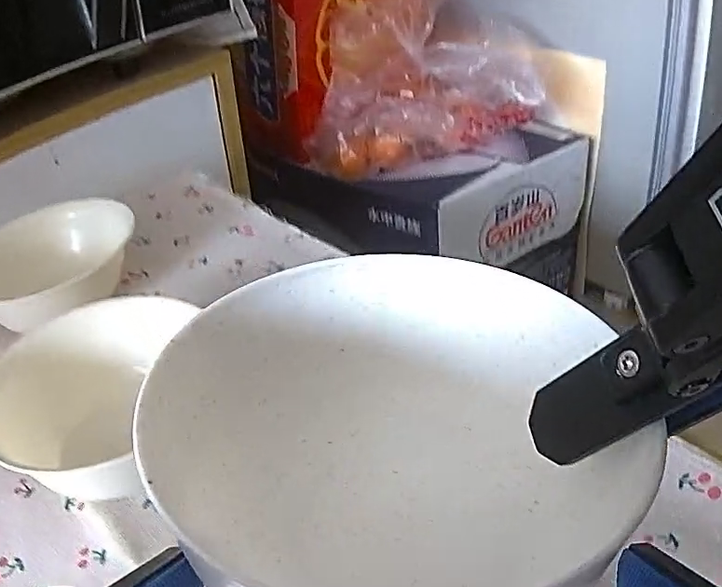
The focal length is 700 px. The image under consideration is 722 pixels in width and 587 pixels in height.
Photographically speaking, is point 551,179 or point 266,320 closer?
point 266,320

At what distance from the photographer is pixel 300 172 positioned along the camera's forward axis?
2.524 ft

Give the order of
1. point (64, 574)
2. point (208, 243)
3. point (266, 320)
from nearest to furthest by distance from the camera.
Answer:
point (266, 320)
point (64, 574)
point (208, 243)

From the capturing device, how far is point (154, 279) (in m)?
0.43

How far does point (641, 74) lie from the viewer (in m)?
0.70

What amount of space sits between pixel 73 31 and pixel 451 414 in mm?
397

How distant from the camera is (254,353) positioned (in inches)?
6.90

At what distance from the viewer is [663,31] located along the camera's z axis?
2.166ft

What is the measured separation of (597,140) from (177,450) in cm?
75.1

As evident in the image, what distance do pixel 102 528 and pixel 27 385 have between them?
0.266ft

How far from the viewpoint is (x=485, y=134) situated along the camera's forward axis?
71.5cm

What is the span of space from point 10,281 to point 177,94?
0.739 ft

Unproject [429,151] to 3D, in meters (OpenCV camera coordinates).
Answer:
(0.068, -0.147, 0.701)

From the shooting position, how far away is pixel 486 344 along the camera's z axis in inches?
7.05

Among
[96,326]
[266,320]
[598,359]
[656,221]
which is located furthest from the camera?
[96,326]

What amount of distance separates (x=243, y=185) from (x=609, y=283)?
19.88 inches

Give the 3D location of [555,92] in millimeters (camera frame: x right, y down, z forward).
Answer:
(231, -249, 798)

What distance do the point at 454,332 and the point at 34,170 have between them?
1.379 ft

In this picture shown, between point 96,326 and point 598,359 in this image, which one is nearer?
point 598,359

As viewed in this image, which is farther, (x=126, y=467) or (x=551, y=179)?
(x=551, y=179)

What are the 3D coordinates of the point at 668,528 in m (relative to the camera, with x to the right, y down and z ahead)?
(0.119, 0.089, 0.239)

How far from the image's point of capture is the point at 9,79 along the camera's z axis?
0.41 meters

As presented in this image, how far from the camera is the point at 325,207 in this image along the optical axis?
0.76 metres
